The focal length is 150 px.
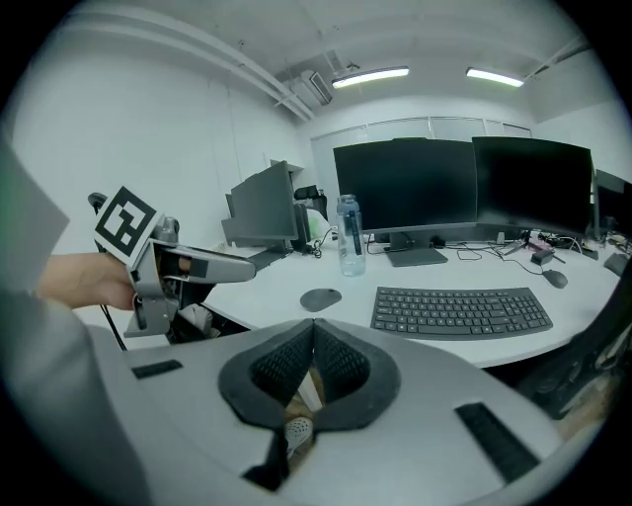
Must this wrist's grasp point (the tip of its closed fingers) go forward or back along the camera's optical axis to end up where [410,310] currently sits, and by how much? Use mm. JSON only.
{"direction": "forward", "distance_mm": 156}

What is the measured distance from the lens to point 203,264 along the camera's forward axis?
13.5cm

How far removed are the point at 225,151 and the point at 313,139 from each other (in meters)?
2.000

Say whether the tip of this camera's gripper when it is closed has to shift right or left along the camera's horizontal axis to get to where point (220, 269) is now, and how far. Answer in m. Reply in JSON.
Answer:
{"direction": "left", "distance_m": 0.098}

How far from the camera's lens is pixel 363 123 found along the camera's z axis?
222.3 cm

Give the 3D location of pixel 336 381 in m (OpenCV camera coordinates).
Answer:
(0.013, 0.084, 0.074)

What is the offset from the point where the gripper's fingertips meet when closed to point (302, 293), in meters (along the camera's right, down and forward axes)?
(-0.033, 0.083, 0.325)

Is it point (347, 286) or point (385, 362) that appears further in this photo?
point (347, 286)

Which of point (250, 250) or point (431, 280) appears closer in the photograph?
point (431, 280)

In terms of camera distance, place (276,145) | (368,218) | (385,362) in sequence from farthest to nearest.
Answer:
(276,145) > (368,218) > (385,362)

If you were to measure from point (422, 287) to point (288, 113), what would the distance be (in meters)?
3.603

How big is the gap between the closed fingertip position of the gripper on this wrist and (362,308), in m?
0.267

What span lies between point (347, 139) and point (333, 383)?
3.259m

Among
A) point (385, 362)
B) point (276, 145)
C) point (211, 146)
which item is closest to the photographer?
point (385, 362)

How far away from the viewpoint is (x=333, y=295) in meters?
0.381

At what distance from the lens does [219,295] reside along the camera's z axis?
473 mm

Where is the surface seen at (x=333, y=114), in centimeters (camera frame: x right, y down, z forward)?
(33.7, -262.6, 235.7)

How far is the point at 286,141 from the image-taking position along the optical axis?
2413 mm

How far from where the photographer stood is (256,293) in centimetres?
46.4

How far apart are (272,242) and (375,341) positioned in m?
0.833

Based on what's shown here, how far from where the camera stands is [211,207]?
1290 mm

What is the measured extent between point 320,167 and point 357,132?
99.7cm

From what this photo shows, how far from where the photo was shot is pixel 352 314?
1.036 ft

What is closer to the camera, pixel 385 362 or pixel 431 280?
pixel 385 362

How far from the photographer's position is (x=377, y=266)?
51.6cm

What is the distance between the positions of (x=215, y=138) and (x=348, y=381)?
2043mm

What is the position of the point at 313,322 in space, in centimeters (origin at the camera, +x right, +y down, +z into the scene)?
(-0.2, 5.4, 10.0)
